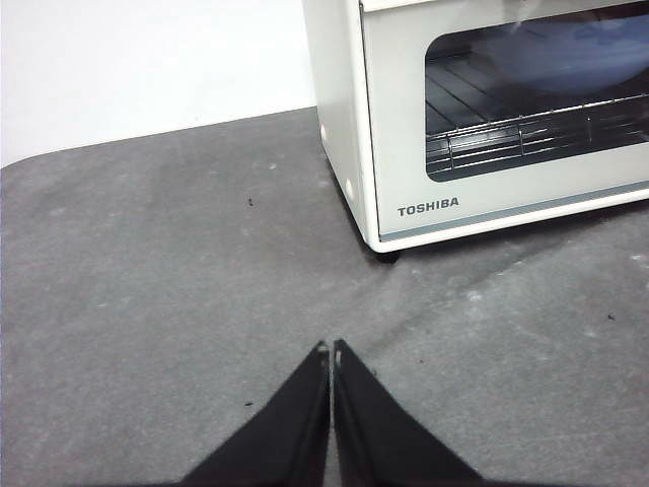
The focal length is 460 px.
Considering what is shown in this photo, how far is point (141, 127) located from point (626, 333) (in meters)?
0.633

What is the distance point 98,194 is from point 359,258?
336mm

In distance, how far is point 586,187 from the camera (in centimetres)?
32.2

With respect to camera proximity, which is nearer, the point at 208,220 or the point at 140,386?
the point at 140,386

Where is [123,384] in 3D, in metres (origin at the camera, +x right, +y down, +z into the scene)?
(-0.127, 0.085, 0.282)

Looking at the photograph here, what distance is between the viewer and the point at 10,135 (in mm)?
638

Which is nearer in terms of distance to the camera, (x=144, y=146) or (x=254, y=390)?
(x=254, y=390)

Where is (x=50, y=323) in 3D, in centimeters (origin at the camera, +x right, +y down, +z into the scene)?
(-20.6, 5.8, 33.9)

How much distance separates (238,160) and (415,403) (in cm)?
39.3

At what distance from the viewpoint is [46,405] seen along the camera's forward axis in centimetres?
27.4

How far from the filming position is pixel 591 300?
0.958 feet

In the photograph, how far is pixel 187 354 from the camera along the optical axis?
29.6 centimetres

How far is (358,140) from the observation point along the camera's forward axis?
0.899 feet

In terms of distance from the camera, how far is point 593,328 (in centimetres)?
27.4

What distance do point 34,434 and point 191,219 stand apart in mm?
231

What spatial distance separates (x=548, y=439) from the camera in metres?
0.221

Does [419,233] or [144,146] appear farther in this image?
[144,146]

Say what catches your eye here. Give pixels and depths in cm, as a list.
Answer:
- TOSHIBA lettering (426, 208): 30.7 cm
